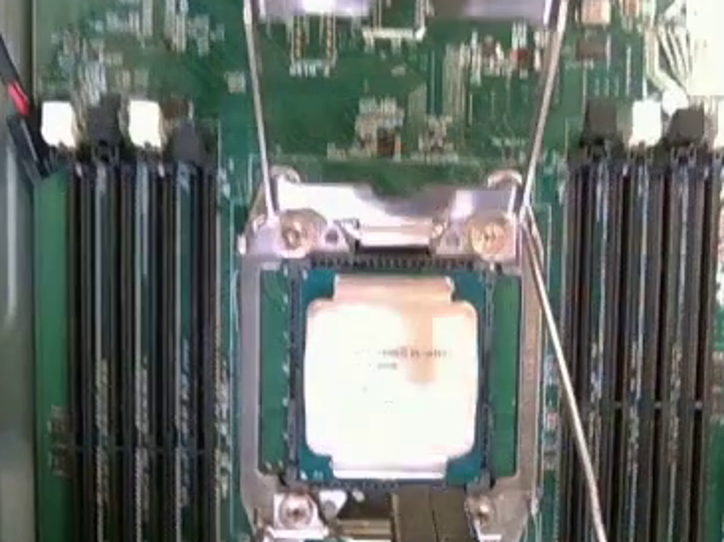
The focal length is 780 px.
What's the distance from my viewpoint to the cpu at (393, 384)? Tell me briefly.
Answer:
About 19.3 centimetres from the camera.
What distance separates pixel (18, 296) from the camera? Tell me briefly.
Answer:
Depth: 19.7 centimetres.
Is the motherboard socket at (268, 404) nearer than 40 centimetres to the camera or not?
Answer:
yes
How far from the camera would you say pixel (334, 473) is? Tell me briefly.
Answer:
Roughly 19.5 centimetres.
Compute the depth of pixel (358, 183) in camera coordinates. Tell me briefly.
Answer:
About 20.0 centimetres.
